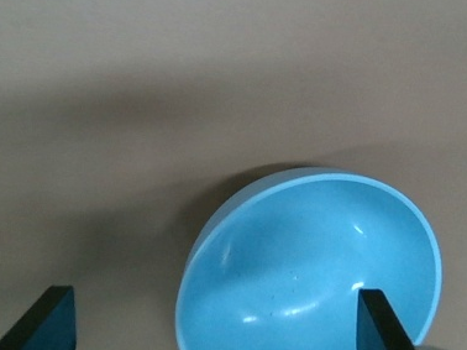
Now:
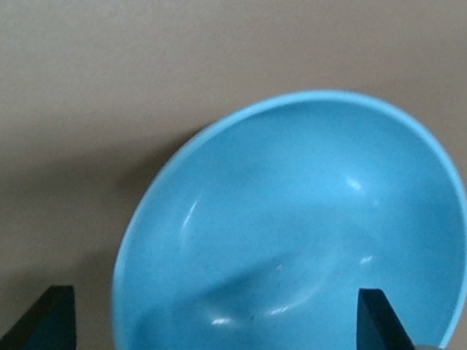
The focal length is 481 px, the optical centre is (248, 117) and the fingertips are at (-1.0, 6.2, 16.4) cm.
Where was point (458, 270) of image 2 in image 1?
[430, 297]
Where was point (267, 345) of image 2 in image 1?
[281, 337]
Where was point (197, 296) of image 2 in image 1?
[231, 296]
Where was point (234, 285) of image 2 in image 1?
[258, 290]
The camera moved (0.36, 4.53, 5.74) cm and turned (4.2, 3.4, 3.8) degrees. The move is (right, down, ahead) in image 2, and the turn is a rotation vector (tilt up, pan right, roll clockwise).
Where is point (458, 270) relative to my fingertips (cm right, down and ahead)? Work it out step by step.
Match in image 1: (430, 297)
Lens distortion: small
With the camera's turn undone = (430, 297) rotated by (-4.2, -3.4, -3.8) degrees = (416, 322)
Disparity in y = 322 − 270 = 52 px
Pixels from centre = 322 − 117 = 205 px
Depth = (focal length × move down − pixels from centre × move ahead) ÷ disparity = (481 × 4.53 − 205 × 5.74) ÷ 52 = (2178.93 − 1176.7) ÷ 52 = 1002.23 ÷ 52 = 19.3 cm
Right of the camera = (x − centre x) × depth ÷ focal length = (458 − 248) × 19.3 ÷ 481 = 8.4 cm
Down from the camera = (y − centre y) × depth ÷ focal length = (270 − 117) × 19.3 ÷ 481 = 6.1 cm
From the fingertips = (right, down, depth) − fingertips = (8.4, 6.1, 19.3) − (-1.0, 6.2, 16.4) = (9.4, -0.1, 2.9) cm
Between the fingers? no
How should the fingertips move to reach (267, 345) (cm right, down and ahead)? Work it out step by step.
Match in image 1: (281, 337)
Lens distortion: small
With the camera's turn undone = (281, 337) rotated by (-4.2, -3.4, -3.8) degrees = (269, 379)
Disparity in y = 379 − 345 = 34 px
Pixels from centre = 379 − 117 = 262 px
Depth = (focal length × move down − pixels from centre × move ahead) ÷ disparity = (481 × 4.53 − 262 × 5.74) ÷ 34 = (2178.93 − 1503.88) ÷ 34 = 675.05 ÷ 34 = 19.9 cm
Right of the camera = (x − centre x) × depth ÷ focal length = (267 − 248) × 19.9 ÷ 481 = 0.8 cm
Down from the camera = (y − centre y) × depth ÷ focal length = (345 − 117) × 19.9 ÷ 481 = 9.4 cm
From the fingertips = (right, down, depth) − fingertips = (0.8, 9.4, 19.9) − (-1.0, 6.2, 16.4) = (1.8, 3.2, 3.5) cm
Between the fingers? no
